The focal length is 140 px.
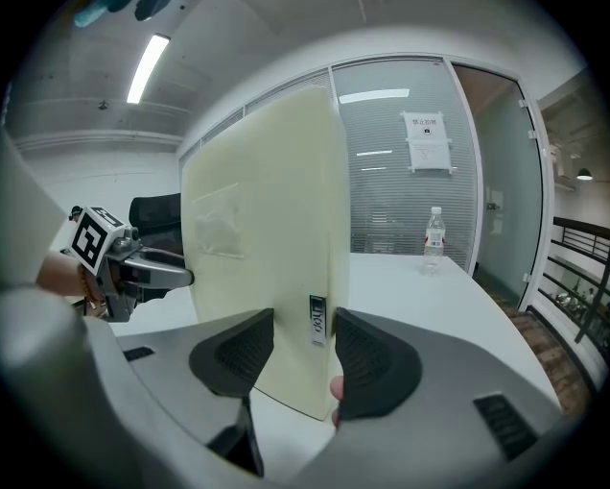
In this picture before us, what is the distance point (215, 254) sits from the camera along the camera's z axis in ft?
0.41

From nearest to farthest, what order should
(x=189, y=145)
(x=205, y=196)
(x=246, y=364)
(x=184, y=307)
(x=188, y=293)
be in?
(x=246, y=364)
(x=205, y=196)
(x=184, y=307)
(x=188, y=293)
(x=189, y=145)

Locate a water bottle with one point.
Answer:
[434,240]

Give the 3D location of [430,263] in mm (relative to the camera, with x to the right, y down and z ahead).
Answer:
(411, 64, 388)

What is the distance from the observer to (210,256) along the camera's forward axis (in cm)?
13.0

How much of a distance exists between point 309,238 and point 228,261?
0.08m

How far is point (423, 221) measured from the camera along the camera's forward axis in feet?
3.00

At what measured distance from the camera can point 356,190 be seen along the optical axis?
1086mm

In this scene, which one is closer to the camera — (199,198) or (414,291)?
(199,198)

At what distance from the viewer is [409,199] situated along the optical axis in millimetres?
924

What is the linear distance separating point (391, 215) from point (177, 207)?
4.449 ft

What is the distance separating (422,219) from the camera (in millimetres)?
914

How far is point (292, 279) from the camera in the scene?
0.10m

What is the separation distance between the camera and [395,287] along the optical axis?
14.96 inches

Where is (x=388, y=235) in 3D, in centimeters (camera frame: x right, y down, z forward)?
(66.9, -6.8, 106.1)

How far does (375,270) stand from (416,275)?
0.490ft

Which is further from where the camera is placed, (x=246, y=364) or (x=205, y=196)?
(x=205, y=196)

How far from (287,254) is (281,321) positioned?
0.172 ft
